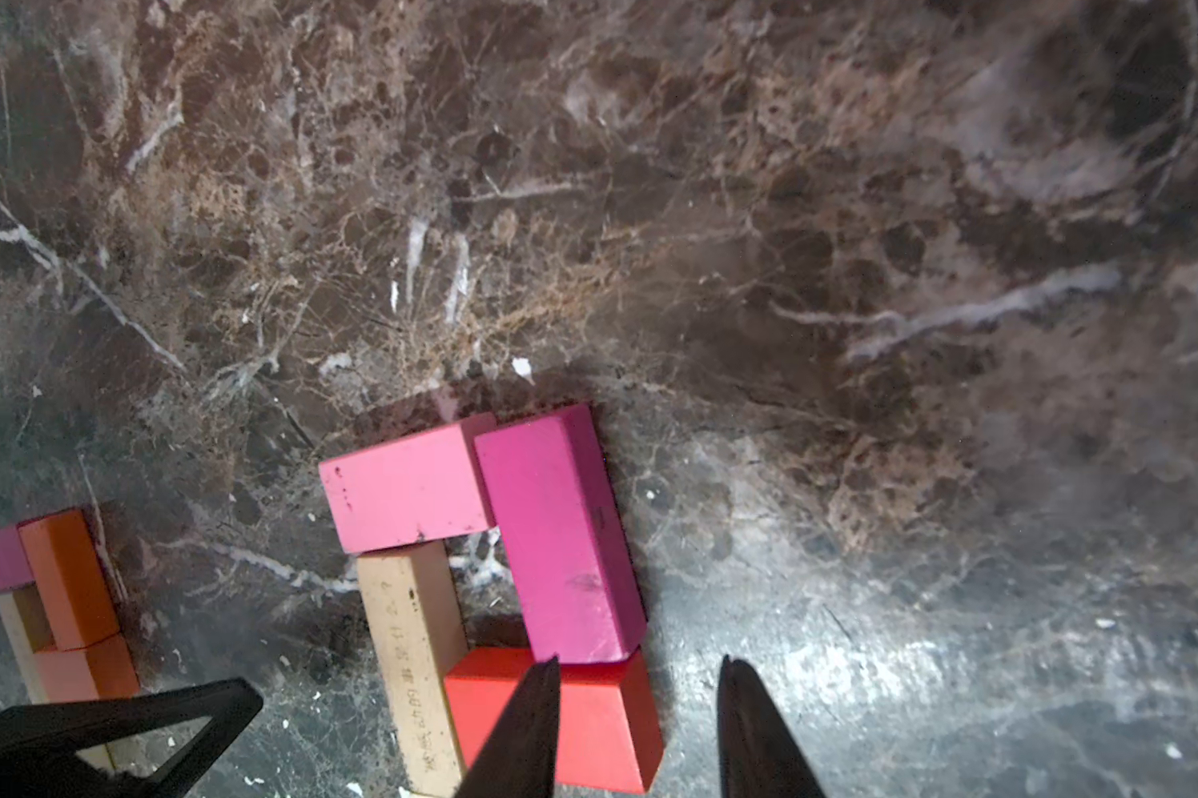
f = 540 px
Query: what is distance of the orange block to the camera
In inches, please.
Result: About 10.1 inches
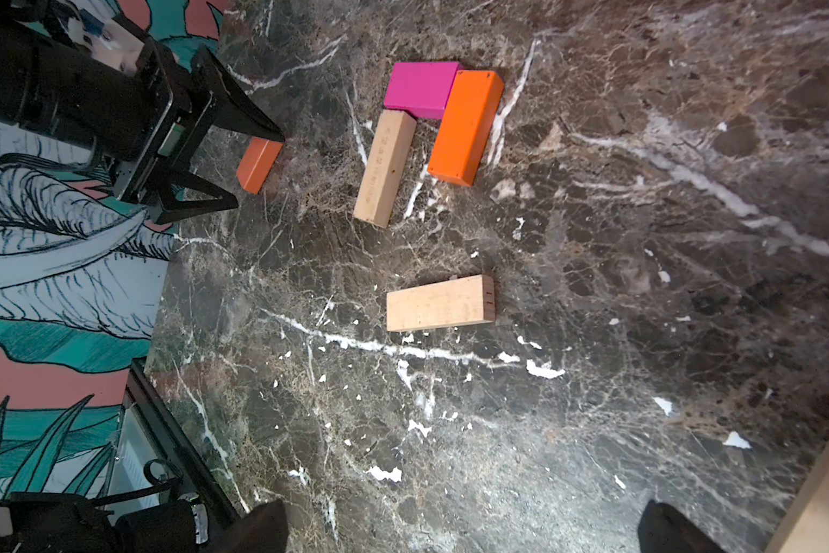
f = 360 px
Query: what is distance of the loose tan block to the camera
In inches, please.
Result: About 8.7 inches
